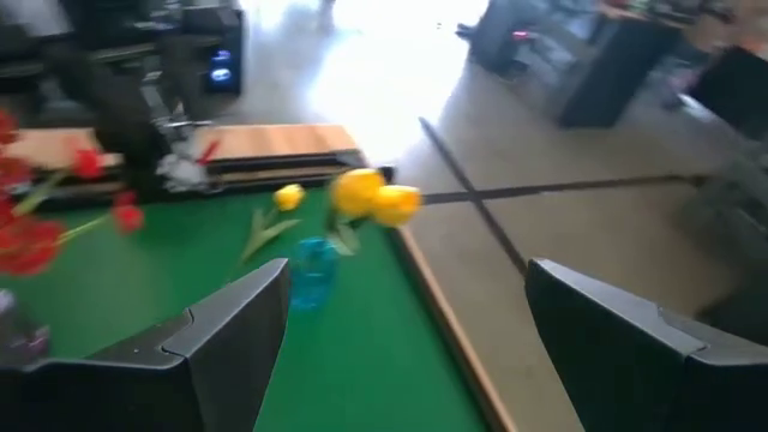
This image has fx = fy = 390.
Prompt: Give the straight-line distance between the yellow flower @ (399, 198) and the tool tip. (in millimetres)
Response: Around 189 millimeters.

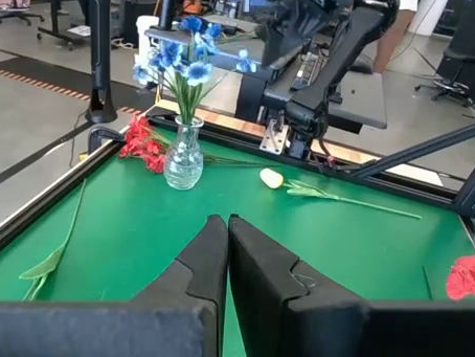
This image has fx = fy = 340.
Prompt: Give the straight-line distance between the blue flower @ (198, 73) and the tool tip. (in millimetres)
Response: Around 383 millimeters.

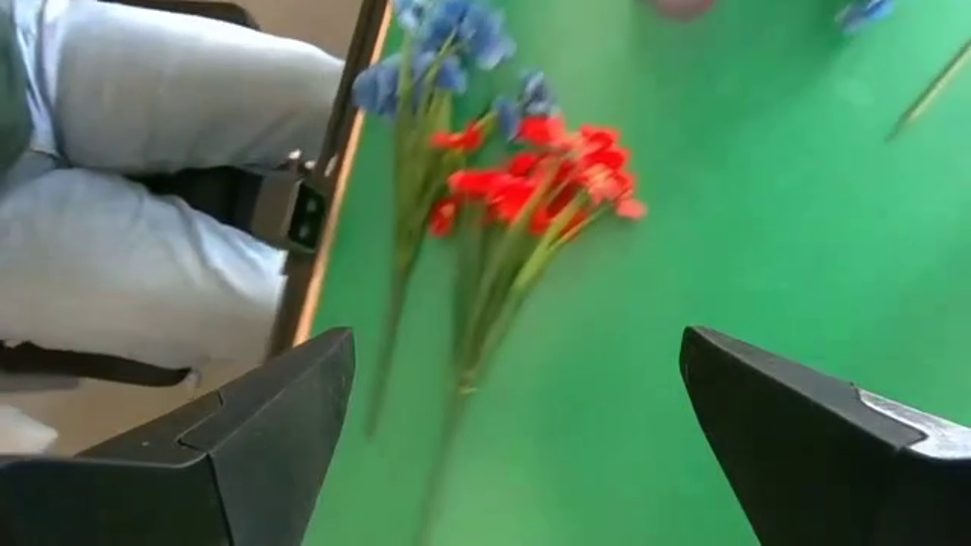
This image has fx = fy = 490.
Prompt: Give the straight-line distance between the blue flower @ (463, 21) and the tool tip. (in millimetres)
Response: Around 275 millimeters.

